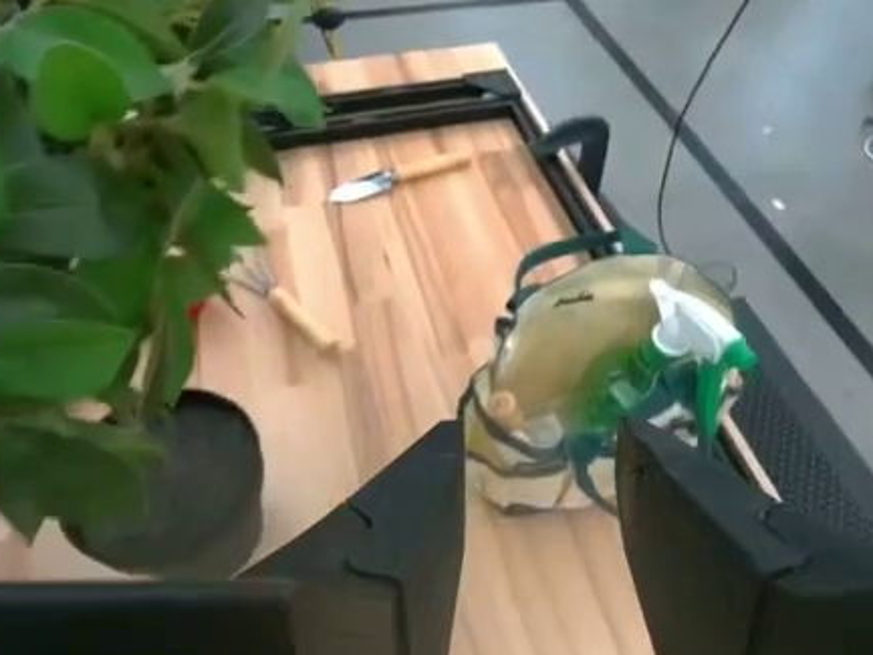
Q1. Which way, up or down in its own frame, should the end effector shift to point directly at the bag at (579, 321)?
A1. To aim directly at the bag at (579, 321), the end effector must shift, in its own frame, down.

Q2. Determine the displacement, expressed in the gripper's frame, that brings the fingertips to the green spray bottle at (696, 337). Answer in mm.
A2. Move the gripper 124 millimetres right, 90 millimetres down and 287 millimetres forward.

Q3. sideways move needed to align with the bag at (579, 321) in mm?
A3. I'd say 62 millimetres right.

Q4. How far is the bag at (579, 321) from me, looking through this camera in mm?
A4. Roughly 492 millimetres.

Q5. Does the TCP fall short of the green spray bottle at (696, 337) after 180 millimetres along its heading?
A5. yes

